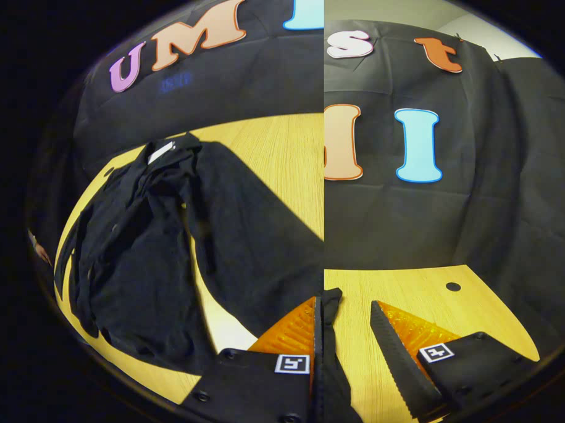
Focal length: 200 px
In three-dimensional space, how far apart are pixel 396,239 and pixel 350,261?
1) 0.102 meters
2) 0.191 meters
2) 0.191 meters
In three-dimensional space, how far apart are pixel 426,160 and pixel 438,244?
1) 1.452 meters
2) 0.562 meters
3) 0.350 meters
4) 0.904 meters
3) 0.350 meters
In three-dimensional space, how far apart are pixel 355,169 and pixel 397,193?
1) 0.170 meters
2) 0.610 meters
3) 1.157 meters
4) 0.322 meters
1) 0.170 meters
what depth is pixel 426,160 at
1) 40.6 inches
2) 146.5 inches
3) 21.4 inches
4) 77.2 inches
3) 21.4 inches
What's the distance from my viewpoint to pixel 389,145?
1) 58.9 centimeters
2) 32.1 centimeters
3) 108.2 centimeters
1) 58.9 centimeters
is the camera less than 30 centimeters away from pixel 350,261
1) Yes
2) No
2) No
